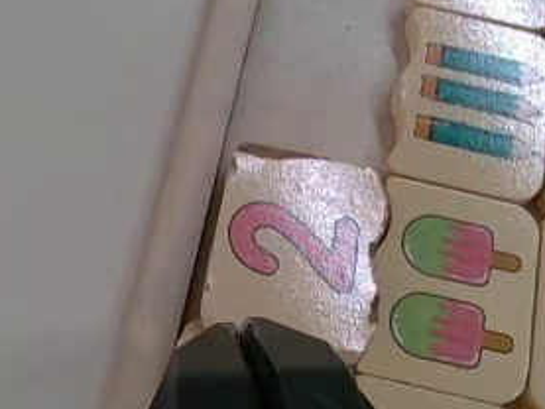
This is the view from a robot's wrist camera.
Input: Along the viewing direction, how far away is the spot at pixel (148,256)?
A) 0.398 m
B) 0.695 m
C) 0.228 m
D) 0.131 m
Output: D) 0.131 m
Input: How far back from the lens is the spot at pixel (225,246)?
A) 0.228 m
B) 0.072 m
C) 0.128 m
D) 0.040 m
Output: C) 0.128 m
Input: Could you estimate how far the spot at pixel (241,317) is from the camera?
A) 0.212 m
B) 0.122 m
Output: B) 0.122 m
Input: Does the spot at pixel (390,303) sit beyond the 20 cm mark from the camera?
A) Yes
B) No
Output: B) No
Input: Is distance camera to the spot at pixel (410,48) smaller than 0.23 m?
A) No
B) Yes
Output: B) Yes
